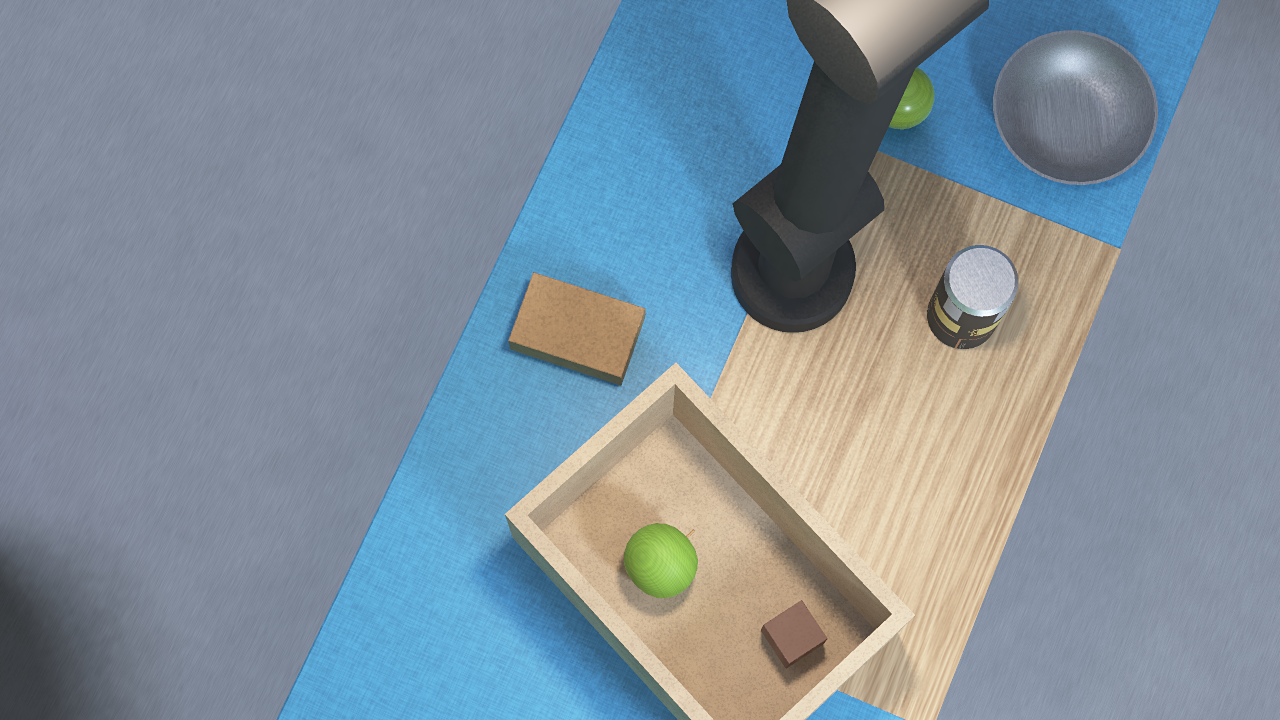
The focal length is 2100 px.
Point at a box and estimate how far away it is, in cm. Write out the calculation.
Pixel: (577, 328)
Edge pixels: (520, 310), (634, 347)
Apparent size = sqrt((634 - 520)**2 + (347 - 310)**2) = 120 px
Real size ~ 11.1 cm
Distance from the camera = focal length * real size / apparent size = 2100 * 11.1 / 120 = 194.2 cm
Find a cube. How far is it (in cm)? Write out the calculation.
Pixel: (793, 634)
Edge pixels: (772, 648), (814, 620)
Apparent size = sqrt((814 - 772)**2 + (648 - 620)**2) = 50 px
Real size ~ 4.5 cm
Distance from the camera = focal length * real size / apparent size = 2100 * 4.5 / 50 = 189.0 cm
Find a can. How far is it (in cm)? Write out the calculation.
Pixel: (972, 296)
Edge pixels: (940, 281), (1004, 313)
Apparent size = sqrt((1004 - 940)**2 + (313 - 281)**2) = 72 px
Real size ~ 6.3 cm
Distance from the camera = focal length * real size / apparent size = 2100 * 6.3 / 72 = 183.8 cm
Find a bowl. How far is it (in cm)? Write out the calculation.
Pixel: (1075, 107)
Edge pixels: (993, 107), (1157, 107)
Apparent size = 1157 - 993 = 164 px
Real size ~ 15.4 cm
Distance from the camera = focal length * real size / apparent size = 2100 * 15.4 / 164 = 197.2 cm
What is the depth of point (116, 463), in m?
2.778
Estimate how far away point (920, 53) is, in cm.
132.5
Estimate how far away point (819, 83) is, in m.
1.453
